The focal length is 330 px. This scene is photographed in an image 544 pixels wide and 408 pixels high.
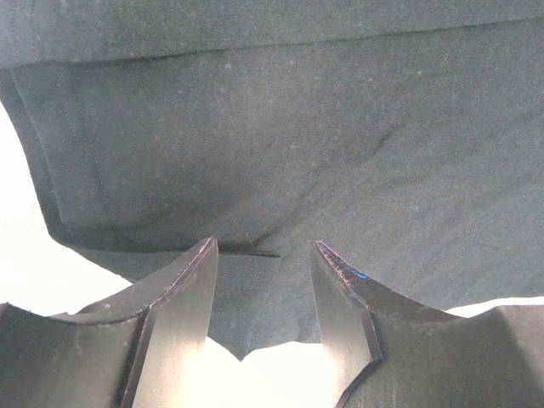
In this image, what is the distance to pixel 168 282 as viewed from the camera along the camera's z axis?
93mm

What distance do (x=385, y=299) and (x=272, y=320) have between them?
0.563ft

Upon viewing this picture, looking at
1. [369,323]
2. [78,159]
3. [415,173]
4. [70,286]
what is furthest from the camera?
[415,173]

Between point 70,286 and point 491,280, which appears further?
point 491,280

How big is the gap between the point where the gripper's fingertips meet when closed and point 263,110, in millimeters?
72

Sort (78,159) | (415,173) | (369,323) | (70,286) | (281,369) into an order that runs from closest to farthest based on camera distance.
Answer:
(369,323), (78,159), (70,286), (415,173), (281,369)

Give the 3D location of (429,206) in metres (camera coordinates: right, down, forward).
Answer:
(0.113, -0.001, 0.227)

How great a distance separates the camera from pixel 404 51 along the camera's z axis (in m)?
0.176

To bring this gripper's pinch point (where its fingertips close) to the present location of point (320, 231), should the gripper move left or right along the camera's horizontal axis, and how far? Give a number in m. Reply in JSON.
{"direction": "right", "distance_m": 0.037}

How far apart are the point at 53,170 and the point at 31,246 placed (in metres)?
0.047

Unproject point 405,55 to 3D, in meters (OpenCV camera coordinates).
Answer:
(0.076, -0.081, 0.177)

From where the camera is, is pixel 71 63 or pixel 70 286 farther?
pixel 70 286

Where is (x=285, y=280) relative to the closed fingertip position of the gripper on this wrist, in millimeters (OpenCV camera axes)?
(15, 31, 77)

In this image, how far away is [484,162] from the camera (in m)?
0.222

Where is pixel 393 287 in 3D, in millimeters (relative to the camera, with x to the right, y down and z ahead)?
(98, 62, 255)

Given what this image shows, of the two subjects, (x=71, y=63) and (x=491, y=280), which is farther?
(x=491, y=280)

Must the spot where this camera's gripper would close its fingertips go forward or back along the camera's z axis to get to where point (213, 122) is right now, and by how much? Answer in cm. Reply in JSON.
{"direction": "forward", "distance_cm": 2.1}

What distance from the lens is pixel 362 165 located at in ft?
0.659

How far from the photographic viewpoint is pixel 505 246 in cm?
26.4

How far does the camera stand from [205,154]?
17.6 cm

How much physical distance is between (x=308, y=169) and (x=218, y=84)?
69 mm

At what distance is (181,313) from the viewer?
0.090m

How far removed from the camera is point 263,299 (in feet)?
0.740

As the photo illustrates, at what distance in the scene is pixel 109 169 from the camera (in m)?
0.168

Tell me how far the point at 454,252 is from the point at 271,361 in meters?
0.165

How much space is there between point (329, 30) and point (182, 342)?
154 millimetres

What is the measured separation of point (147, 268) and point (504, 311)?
0.187 metres
